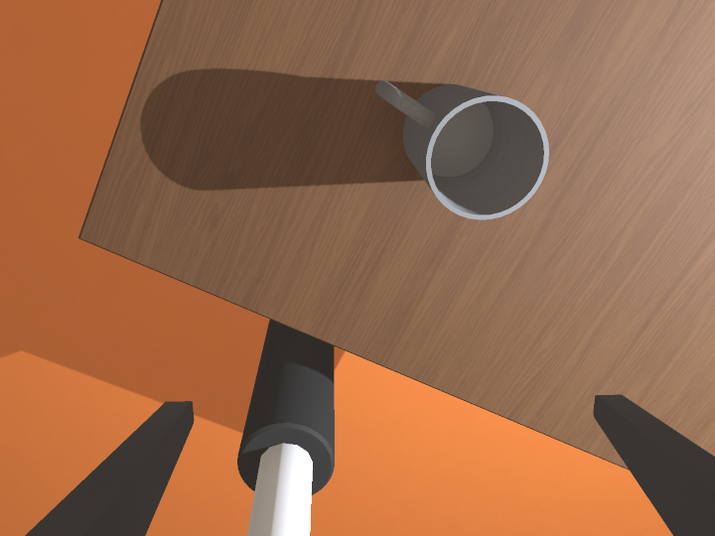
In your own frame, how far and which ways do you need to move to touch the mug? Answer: 8.3 cm to the right, 5.8 cm up, 30.9 cm forward.
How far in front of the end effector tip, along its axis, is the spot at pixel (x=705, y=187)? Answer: 32.4 cm.
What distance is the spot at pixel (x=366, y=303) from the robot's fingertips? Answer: 33.5 cm.
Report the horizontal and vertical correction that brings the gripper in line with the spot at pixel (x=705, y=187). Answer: 27.8 cm to the right, 2.5 cm up.
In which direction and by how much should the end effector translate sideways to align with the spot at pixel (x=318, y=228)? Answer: 3.9 cm to the left.
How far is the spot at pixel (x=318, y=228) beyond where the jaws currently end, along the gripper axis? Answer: 31.7 cm.
